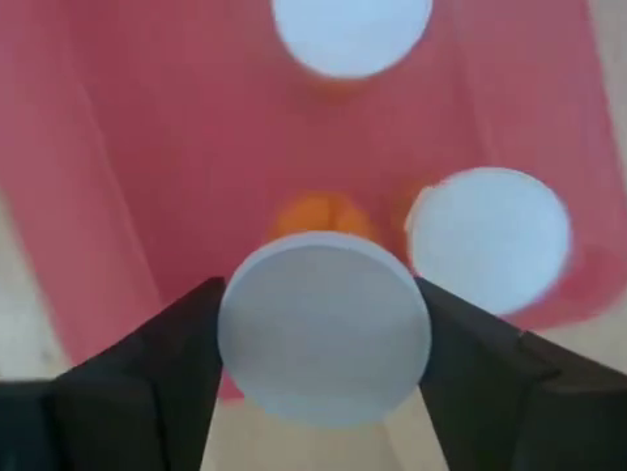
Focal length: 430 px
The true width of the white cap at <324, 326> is 45 millimetres.
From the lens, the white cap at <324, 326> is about 89 millimetres away.
